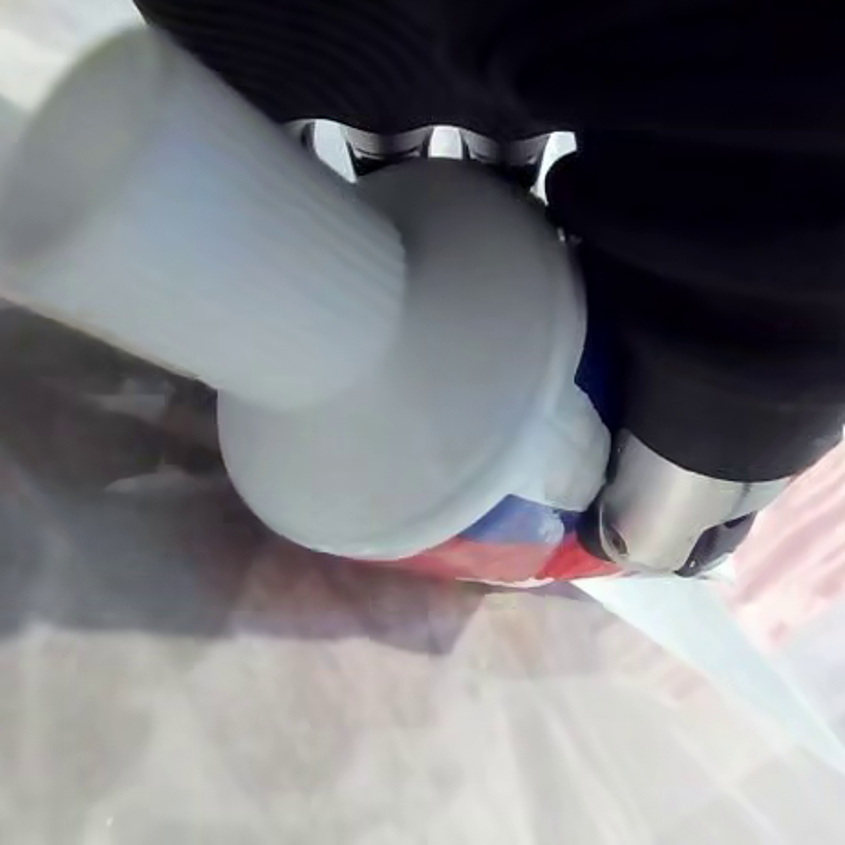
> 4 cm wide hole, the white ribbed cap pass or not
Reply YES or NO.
YES
